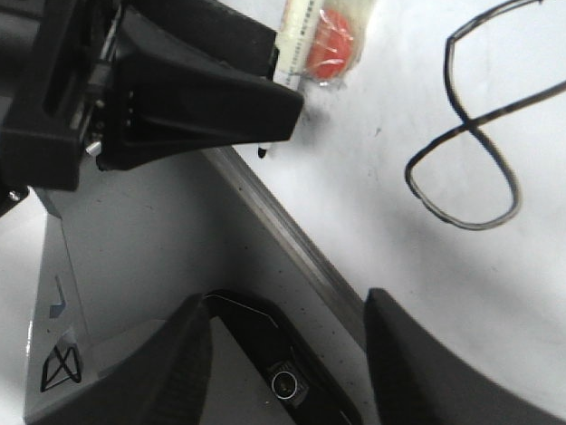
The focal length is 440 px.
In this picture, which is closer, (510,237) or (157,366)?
(157,366)

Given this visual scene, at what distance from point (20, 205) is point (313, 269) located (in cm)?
30.5

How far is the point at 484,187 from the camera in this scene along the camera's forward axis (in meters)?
0.175

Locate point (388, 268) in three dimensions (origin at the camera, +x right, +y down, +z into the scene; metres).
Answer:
(0.052, 0.027, 0.218)

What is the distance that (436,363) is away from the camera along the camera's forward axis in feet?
0.254

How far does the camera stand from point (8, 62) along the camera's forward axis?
12.5 cm

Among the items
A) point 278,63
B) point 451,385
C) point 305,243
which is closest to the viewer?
point 451,385

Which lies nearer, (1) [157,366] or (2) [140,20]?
(1) [157,366]

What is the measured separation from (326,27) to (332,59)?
13 millimetres

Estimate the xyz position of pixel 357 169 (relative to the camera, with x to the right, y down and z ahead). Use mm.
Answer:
(36, -21, 213)

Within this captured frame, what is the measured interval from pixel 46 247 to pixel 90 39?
32.5 cm

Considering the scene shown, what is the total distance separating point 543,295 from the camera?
0.172 m

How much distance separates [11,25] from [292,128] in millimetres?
96

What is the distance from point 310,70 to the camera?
0.198 metres

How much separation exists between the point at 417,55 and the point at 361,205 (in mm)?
73

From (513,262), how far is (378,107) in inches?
3.31

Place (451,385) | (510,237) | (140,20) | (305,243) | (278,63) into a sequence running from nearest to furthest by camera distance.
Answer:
(451,385) < (140,20) < (510,237) < (278,63) < (305,243)

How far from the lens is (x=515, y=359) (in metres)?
0.188

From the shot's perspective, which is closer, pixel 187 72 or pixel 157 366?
pixel 157 366

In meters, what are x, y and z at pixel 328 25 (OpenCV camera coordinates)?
(0.019, -0.080, 0.190)

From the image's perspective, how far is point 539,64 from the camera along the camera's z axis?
150 millimetres

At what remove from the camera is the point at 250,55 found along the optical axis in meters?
0.200

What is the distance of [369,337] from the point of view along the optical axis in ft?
0.333
